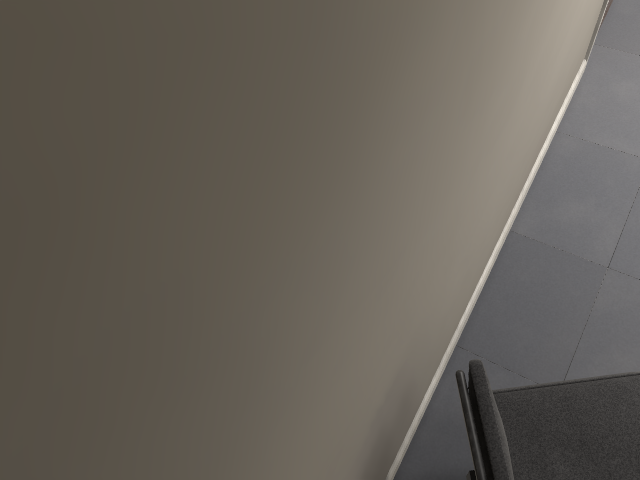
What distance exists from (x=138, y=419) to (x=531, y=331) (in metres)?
1.872

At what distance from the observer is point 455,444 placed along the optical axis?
1858 millimetres

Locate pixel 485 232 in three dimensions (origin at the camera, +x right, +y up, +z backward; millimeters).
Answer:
(455, 21, -1561)

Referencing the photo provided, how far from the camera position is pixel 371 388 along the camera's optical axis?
936 mm

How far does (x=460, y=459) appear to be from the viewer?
1836 mm

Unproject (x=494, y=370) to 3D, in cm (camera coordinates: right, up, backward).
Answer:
(59.6, -44.6, -194.2)

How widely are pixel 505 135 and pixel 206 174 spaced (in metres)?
1.010

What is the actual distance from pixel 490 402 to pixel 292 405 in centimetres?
60.1

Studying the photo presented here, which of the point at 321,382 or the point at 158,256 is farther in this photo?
the point at 321,382

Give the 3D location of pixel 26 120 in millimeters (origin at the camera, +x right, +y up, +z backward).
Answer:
(-96, 39, -186)

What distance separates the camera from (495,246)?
203.4cm

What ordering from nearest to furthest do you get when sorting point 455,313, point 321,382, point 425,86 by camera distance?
point 425,86
point 321,382
point 455,313

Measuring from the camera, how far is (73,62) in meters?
0.193

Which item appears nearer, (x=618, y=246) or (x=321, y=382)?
(x=321, y=382)

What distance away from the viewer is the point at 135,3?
20.7 cm

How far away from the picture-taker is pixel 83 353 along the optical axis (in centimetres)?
25.7

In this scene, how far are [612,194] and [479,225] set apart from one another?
42.19 inches

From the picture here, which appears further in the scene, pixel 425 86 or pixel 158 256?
pixel 425 86

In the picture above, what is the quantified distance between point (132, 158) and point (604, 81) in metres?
2.580

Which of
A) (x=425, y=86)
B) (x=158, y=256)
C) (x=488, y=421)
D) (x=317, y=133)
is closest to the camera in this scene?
(x=158, y=256)

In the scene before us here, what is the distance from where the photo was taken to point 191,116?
0.851 ft

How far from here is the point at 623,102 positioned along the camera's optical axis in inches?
91.66

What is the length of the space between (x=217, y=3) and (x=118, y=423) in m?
0.218
